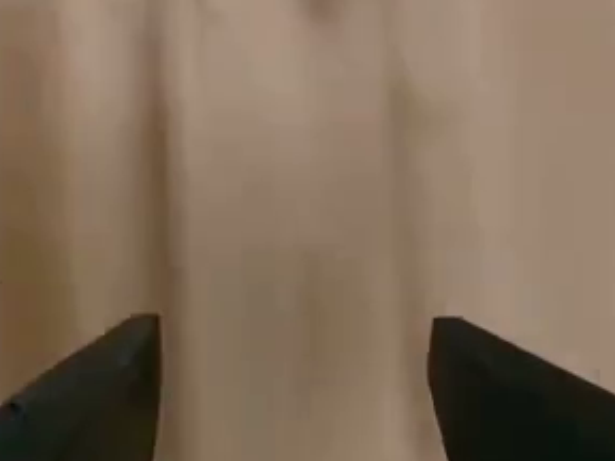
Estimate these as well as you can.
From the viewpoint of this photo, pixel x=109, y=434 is 7.4 centimetres away.
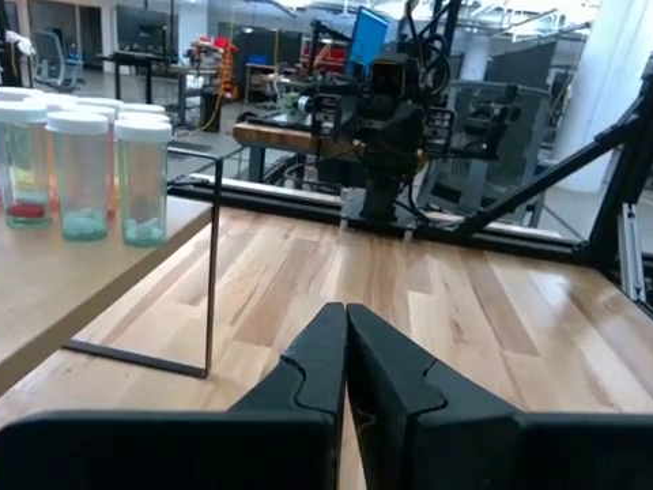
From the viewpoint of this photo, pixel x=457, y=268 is 64.8 centimetres away.
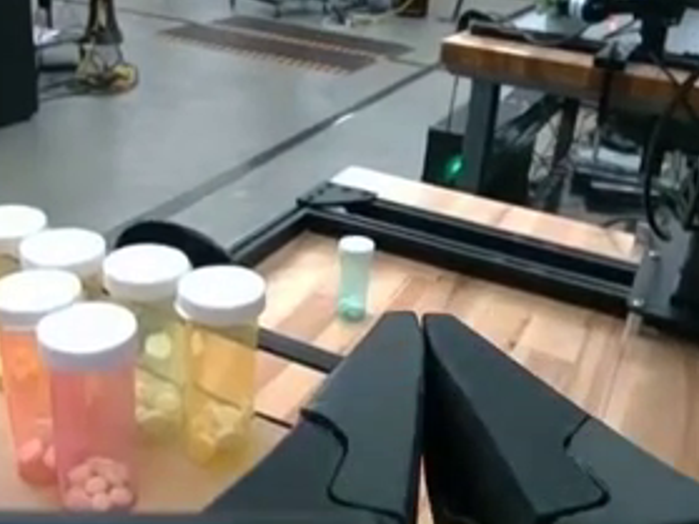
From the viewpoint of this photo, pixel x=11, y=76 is 332.9 centimetres away.
